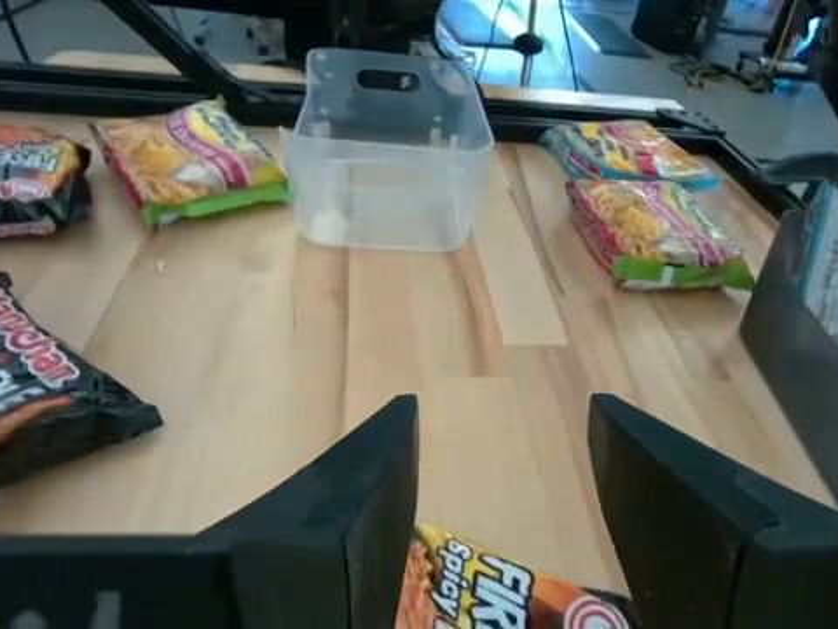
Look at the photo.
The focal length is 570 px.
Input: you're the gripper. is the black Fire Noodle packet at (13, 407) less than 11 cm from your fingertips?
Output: no
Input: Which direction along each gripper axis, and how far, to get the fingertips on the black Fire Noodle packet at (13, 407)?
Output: 19.3 cm to the left, 5.9 cm down, 10.7 cm forward
